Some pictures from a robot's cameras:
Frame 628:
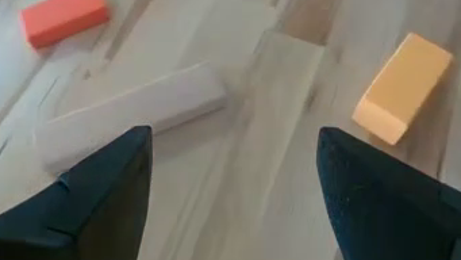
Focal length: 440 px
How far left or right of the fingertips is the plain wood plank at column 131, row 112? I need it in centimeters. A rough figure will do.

Left: 5 cm

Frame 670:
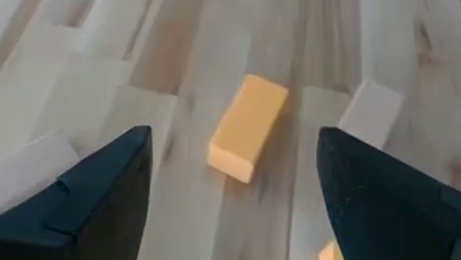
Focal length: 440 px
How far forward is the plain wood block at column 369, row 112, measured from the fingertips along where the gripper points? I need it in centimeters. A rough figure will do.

16 cm

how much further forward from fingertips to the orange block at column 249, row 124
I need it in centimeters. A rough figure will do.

15 cm

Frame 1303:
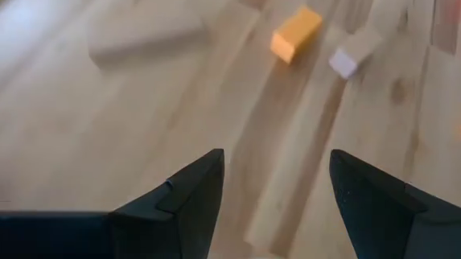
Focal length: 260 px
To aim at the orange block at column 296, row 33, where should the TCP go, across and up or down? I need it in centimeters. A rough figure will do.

Right: 3 cm, then up: 4 cm

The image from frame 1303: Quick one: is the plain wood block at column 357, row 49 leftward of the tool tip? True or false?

False

